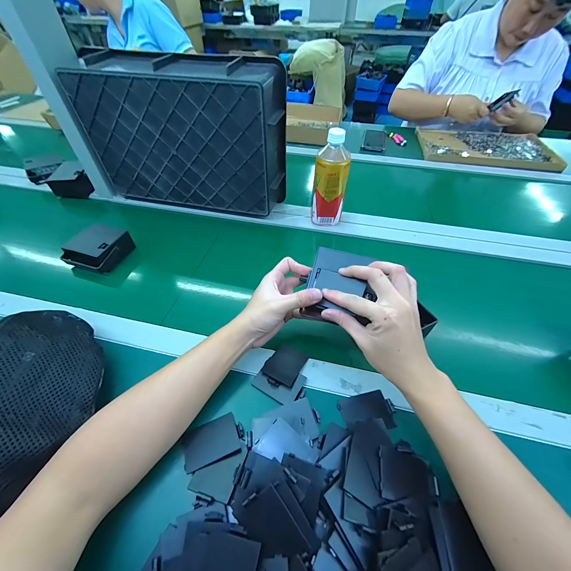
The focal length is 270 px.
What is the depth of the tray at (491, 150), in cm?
87.9
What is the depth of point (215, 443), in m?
0.303
